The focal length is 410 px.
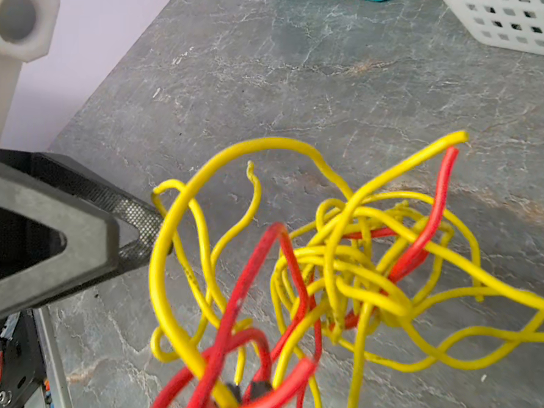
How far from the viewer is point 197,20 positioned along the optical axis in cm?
52.5

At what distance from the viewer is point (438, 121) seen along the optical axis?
27.0 cm

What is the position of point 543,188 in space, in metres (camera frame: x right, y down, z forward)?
(0.138, -0.009, 0.222)

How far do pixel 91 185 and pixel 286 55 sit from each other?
0.26 metres

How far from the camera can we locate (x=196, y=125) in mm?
413

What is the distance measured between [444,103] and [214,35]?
30.4cm

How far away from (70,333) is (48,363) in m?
0.03

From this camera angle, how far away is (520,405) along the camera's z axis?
0.622ft

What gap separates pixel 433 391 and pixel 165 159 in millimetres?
306

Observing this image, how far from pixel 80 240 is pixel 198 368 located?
0.07m

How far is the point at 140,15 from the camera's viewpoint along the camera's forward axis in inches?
25.24

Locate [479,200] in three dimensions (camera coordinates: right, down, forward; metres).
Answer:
(0.113, -0.003, 0.236)

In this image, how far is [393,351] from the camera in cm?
22.4

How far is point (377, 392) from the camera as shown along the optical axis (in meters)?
0.22

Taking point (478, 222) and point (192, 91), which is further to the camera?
point (192, 91)

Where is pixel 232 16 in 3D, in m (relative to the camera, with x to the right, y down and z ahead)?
(-0.048, -0.213, 0.479)

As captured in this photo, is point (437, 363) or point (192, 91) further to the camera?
point (192, 91)

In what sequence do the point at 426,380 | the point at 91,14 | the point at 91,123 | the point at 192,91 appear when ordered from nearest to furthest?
1. the point at 426,380
2. the point at 192,91
3. the point at 91,123
4. the point at 91,14

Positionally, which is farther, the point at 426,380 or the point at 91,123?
the point at 91,123

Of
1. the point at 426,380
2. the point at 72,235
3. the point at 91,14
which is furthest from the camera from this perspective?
the point at 91,14

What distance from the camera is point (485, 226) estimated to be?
0.747ft

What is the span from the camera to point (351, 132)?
0.30 meters
